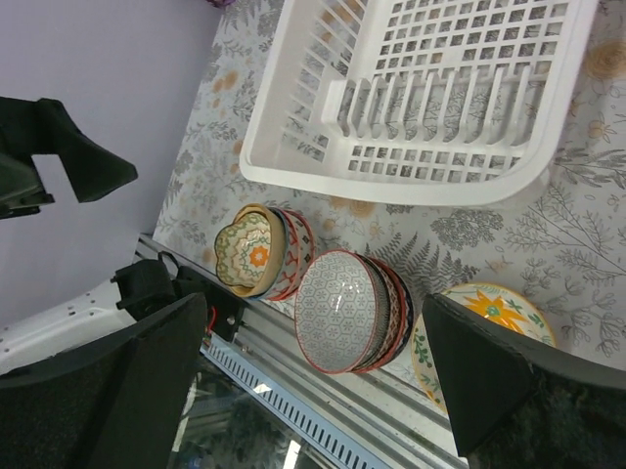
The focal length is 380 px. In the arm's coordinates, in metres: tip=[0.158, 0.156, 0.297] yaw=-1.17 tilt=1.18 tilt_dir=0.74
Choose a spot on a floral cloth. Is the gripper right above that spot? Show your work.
Floral cloth: pixel (558, 251)
Spot straight below the gripper: (495, 301)
Error right in the image ≈ 0.049 m
Error up in the image ≈ 0.046 m
Image right, in the arm's axes = (cos(yaw), sin(yaw)) = (cos(-1.17), sin(-1.17)) = (0.390, -0.921)
Image up, in the arm's axes = (-sin(yaw), cos(yaw)) = (0.921, 0.390)
Move = error right × image right + error up × image up = 0.049 × (0.390, -0.921) + 0.046 × (0.921, 0.390) = (0.061, -0.027) m
Target = tip + move = (0.158, 0.156) + (0.061, -0.027) = (0.219, 0.129) m
Length of the move = √(0.061² + (-0.027)²) = 0.067 m
Lined up (within 0.02 m)? 0.067 ≥ 0.02, so no
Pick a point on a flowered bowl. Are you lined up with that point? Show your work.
Flowered bowl: pixel (242, 244)
Spot straight below the gripper: (495, 301)
Error right in the image ≈ -0.299 m
Error up in the image ≈ 0.080 m
Image right, in the arm's axes = (cos(yaw), sin(yaw)) = (cos(-1.17), sin(-1.17)) = (0.390, -0.921)
Image up, in the arm's axes = (-sin(yaw), cos(yaw)) = (0.921, 0.390)
Move = error right × image right + error up × image up = -0.299 × (0.390, -0.921) + 0.080 × (0.921, 0.390) = (-0.043, 0.307) m
Target = tip + move = (0.158, 0.156) + (-0.043, 0.307) = (0.115, 0.463) m
Length of the move = √((-0.043)² + 0.307²) = 0.310 m
Lined up (within 0.02 m)? 0.310 ≥ 0.02, so no
